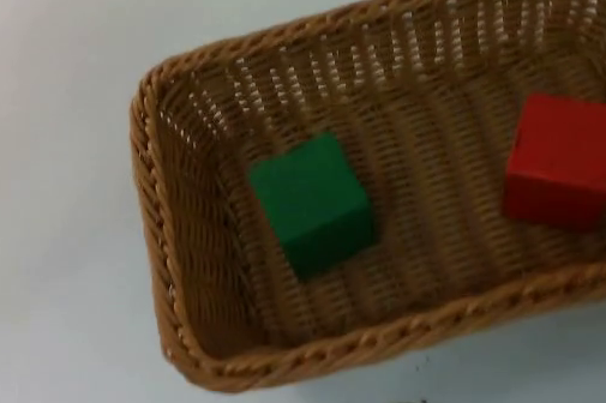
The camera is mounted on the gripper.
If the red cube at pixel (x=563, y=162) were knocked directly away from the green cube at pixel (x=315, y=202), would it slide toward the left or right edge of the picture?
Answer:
right
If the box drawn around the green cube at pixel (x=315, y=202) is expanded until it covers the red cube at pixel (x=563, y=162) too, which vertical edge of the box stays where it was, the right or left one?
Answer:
left
